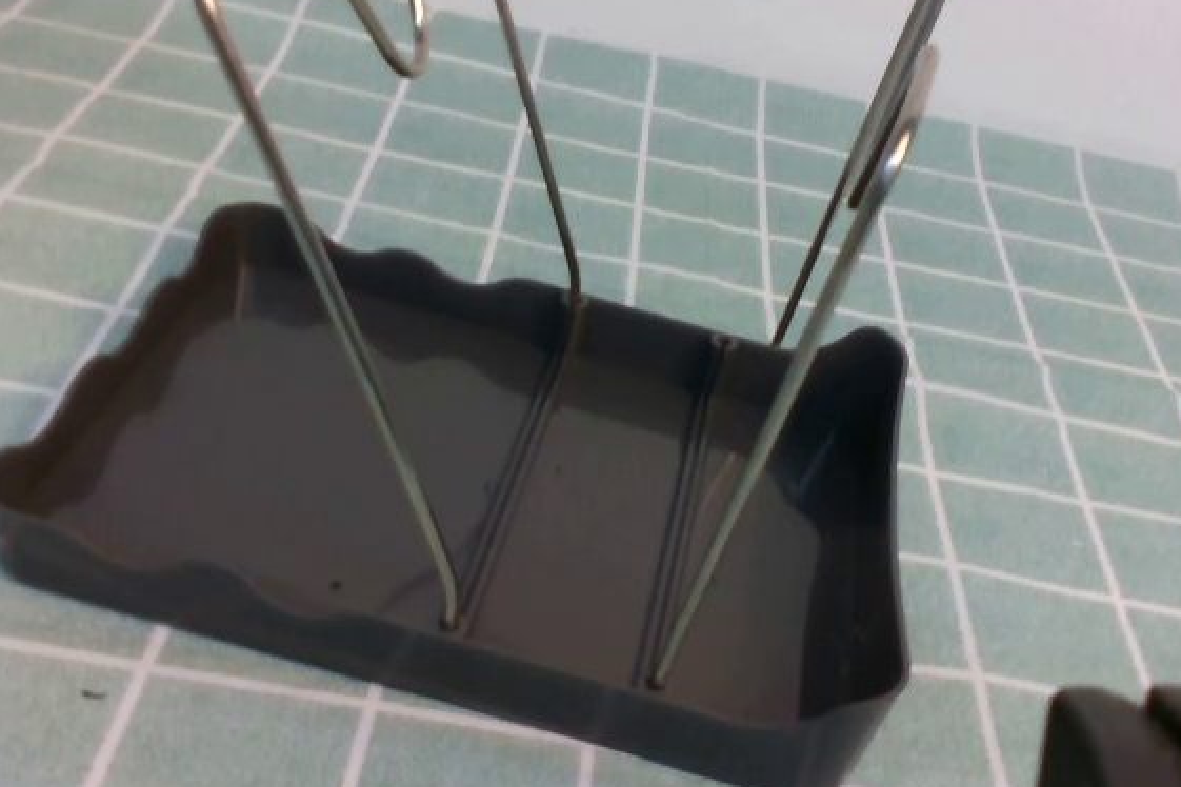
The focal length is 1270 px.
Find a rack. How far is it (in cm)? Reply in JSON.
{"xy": [276, 588], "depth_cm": 29.7}
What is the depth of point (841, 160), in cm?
58.8
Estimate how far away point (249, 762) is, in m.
0.286
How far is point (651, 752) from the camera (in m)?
0.309
